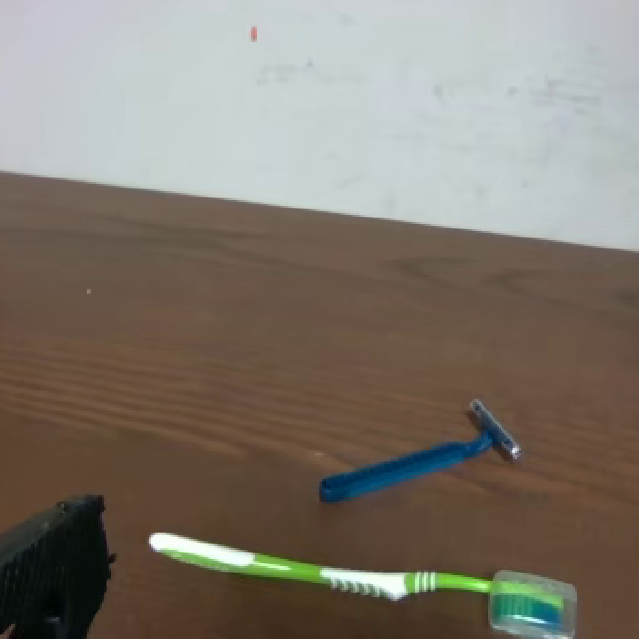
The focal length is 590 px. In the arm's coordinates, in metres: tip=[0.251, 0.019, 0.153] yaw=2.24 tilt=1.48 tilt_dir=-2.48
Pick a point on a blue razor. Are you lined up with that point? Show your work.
Blue razor: pixel (379, 476)
Spot straight below the gripper: below the image
Offset right in the image ≈ 0.020 m
Offset up in the image ≈ 0.160 m
Image right, in the arm's axes = (cos(yaw), sin(yaw)) = (cos(2.24), sin(2.24)) = (-0.620, 0.784)
Image up, in the arm's axes = (-sin(yaw), cos(yaw)) = (-0.784, -0.620)
Move = offset right × image right + offset up × image up = 0.020 × (-0.620, 0.784) + 0.160 × (-0.784, -0.620) = (-0.138, -0.084) m
New position = tip + move = (0.251, 0.019) + (-0.138, -0.084) = (0.113, -0.065) m
Distance to move = √((-0.138)² + (-0.084)²) = 0.162 m
Lined up (within 0.02 m)? 0.162 ≥ 0.02, so no
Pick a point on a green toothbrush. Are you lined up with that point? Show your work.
Green toothbrush: pixel (532, 601)
Spot straight below the gripper: below the image
Offset right in the image ≈ 0.084 m
Offset up in the image ≈ 0.087 m
Image right, in the arm's axes = (cos(yaw), sin(yaw)) = (cos(2.24), sin(2.24)) = (-0.620, 0.784)
Image up, in the arm's axes = (-sin(yaw), cos(yaw)) = (-0.784, -0.620)
Move = offset right × image right + offset up × image up = 0.084 × (-0.620, 0.784) + 0.087 × (-0.784, -0.620) = (-0.120, 0.012) m
New position = tip + move = (0.251, 0.019) + (-0.120, 0.012) = (0.131, 0.031) m
Distance to move = √((-0.120)² + 0.012²) = 0.121 m
Lined up (within 0.02 m)? 0.121 ≥ 0.02, so no
